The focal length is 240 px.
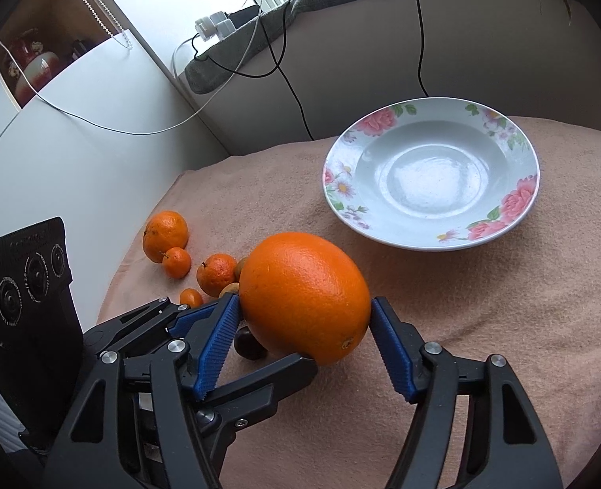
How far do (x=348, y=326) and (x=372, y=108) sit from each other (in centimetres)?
38.1

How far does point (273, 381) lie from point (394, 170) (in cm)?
19.1

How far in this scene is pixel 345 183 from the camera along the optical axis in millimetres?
189

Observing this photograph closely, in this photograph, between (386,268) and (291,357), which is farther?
(386,268)

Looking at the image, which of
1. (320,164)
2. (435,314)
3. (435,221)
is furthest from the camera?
(320,164)

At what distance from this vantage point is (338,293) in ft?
0.321

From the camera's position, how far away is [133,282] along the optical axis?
325mm

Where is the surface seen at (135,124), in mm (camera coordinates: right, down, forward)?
(-341, -242, 370)

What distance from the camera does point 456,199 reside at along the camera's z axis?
0.504 ft

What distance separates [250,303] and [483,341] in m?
0.129

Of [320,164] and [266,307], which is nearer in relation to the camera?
[266,307]

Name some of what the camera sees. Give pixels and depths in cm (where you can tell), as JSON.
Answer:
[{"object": "big orange", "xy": [301, 287], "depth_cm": 9.8}, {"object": "flowered plate", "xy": [514, 200]}]

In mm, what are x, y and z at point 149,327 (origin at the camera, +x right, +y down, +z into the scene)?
(-89, 50, 118)

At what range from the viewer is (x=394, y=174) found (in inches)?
7.69

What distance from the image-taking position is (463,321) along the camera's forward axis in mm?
110

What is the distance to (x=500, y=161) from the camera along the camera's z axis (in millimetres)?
134

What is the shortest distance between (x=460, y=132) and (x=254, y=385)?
0.243 meters

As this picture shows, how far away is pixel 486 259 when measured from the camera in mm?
123
